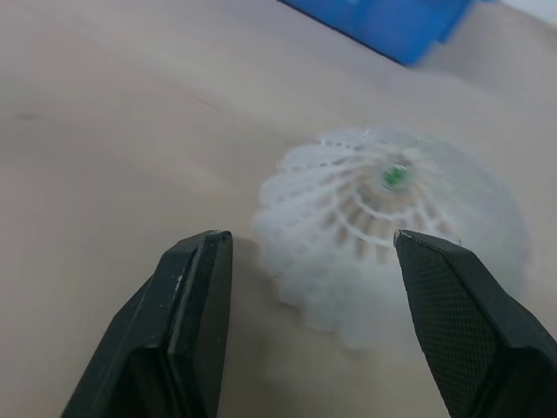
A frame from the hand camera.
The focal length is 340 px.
How far is the shuttlecock seen at (388, 235) to pixel (277, 149)? In cm, please.
5.3 cm
What is the distance between the camera and the shuttlecock seen at (388, 235)? In cm, please.
12.5 cm
is pixel (276, 196) behind pixel (486, 401) depth-wise
True or false?
true
please estimate depth for pixel (230, 191)
In cm, please.
11.3 cm
Pixel (277, 149) is how far from the camera? In cm, please.
13.3 cm
Is pixel (306, 205) more than 20 cm from where the picture was taken? True or false?
false
In this picture, how far from the camera is pixel (311, 252)? In cm, please.
11.2 cm
